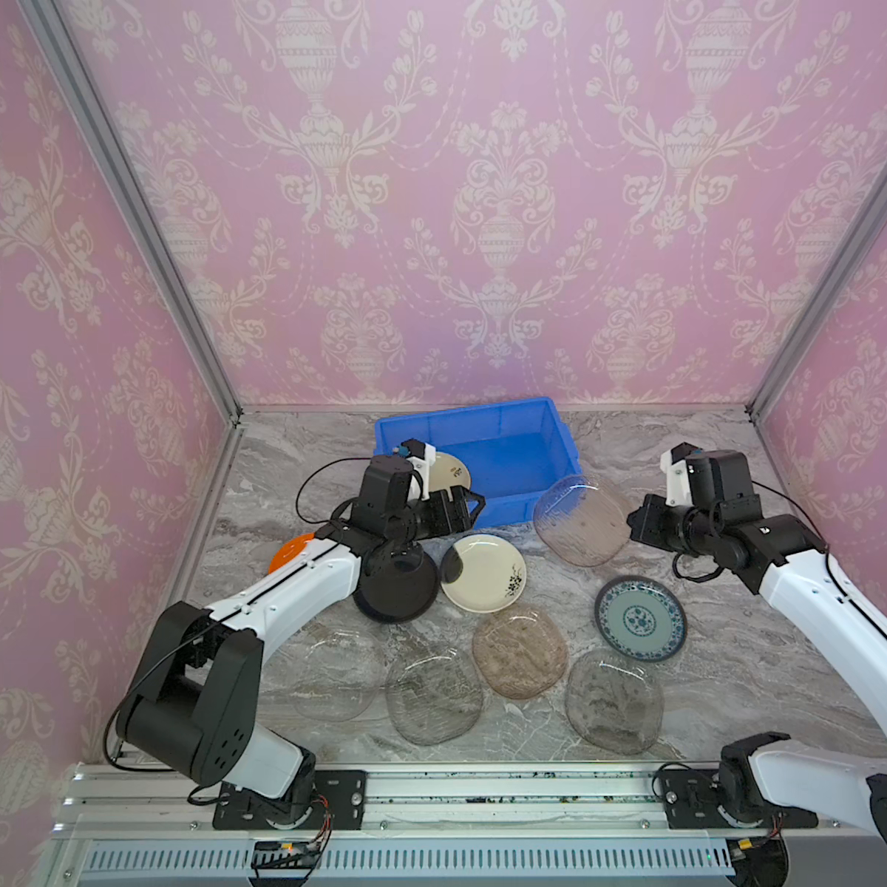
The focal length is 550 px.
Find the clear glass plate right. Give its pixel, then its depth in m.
(608, 690), 0.849 m
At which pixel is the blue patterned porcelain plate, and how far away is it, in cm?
(637, 617), 92.1 cm
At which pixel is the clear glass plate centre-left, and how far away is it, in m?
(434, 698), 0.845 m
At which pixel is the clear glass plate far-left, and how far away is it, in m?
(341, 682), 0.861 m
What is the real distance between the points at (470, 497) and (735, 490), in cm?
35.9
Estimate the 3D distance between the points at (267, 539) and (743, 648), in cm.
85.0
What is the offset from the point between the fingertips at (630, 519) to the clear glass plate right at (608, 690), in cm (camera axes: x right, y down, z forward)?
-2.8, 26.6, 1.8
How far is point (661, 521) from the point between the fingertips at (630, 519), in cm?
10.8
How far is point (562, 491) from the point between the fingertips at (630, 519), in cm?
11.0
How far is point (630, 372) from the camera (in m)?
1.201
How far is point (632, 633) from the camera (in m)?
0.906
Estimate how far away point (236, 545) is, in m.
1.023
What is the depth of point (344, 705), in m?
0.841
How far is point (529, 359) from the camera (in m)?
1.170
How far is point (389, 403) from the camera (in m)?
1.268
